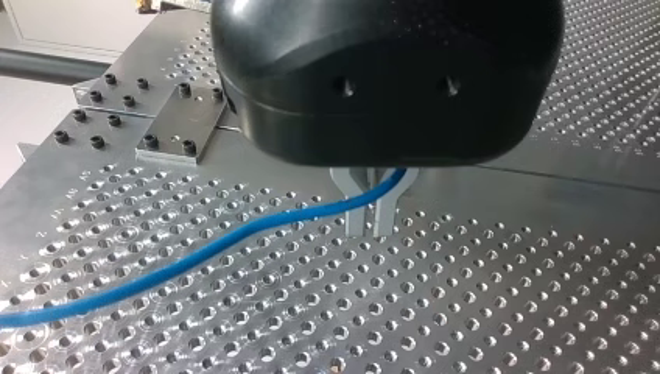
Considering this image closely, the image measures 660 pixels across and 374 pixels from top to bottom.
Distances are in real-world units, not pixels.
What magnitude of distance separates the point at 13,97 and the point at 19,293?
5.186ft

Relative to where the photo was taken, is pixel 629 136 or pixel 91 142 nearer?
pixel 91 142

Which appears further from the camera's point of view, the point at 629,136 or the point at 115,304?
the point at 629,136

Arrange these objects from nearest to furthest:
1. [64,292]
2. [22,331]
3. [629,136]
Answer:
1. [22,331]
2. [64,292]
3. [629,136]

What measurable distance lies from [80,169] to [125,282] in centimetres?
11.9

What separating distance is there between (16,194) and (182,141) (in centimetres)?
12.1

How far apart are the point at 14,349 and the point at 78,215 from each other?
0.327 feet

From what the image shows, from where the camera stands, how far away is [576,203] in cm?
38.5

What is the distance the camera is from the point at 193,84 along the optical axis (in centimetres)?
45.4

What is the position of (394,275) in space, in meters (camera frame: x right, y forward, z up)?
(0.040, 0.319, -0.049)

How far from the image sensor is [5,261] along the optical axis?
0.29 metres

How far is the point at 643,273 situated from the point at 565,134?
16.3cm

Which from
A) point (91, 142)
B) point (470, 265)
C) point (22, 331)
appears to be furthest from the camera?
point (91, 142)

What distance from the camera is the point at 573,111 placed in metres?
0.49

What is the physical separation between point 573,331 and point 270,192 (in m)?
0.23

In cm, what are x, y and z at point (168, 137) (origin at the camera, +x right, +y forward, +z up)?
(-13.5, 38.6, 5.2)

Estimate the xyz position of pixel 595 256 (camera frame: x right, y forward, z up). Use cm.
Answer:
(18.9, 34.5, -4.0)

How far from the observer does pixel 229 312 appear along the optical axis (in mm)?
284

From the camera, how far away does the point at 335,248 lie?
32.7cm

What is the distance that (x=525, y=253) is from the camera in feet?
1.12

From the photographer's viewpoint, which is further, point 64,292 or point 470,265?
point 470,265

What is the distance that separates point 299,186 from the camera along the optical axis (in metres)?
0.37

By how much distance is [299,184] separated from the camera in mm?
369
